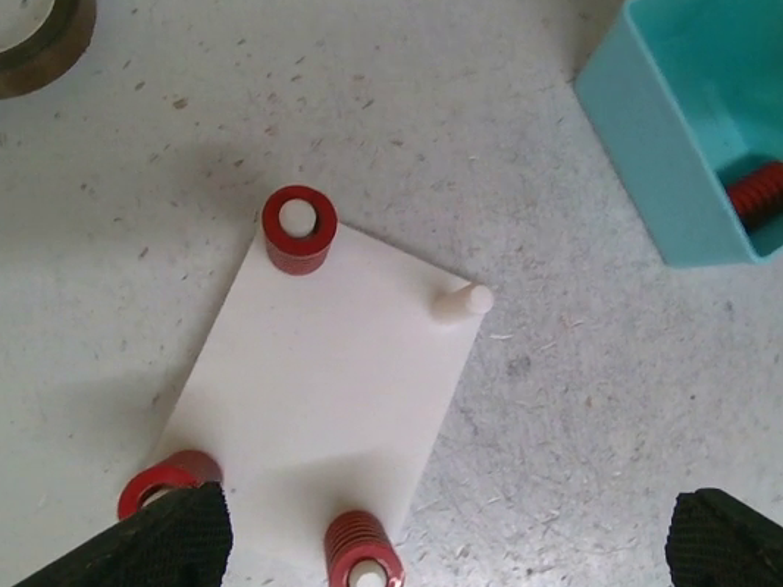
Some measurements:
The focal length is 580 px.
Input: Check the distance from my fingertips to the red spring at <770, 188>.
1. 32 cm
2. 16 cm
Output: 1. 32 cm
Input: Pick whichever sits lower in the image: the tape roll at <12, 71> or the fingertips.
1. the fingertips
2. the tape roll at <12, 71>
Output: 1. the fingertips
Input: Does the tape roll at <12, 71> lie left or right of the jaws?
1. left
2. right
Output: 1. left
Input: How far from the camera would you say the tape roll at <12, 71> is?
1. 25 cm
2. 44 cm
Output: 1. 25 cm
